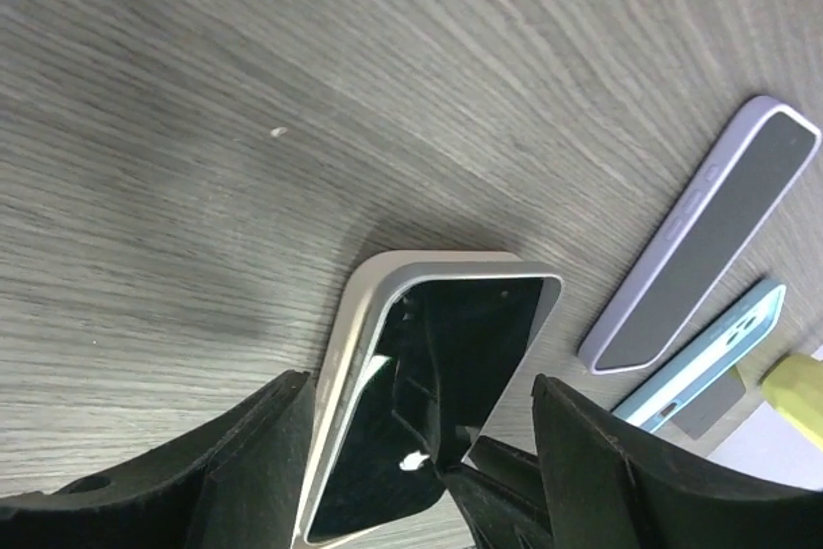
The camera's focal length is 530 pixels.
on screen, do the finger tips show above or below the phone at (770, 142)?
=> Below.
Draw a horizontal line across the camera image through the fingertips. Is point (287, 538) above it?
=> No.
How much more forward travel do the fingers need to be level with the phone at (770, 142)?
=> 4.8in.
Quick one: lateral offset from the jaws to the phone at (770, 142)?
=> Right by 6.0in.
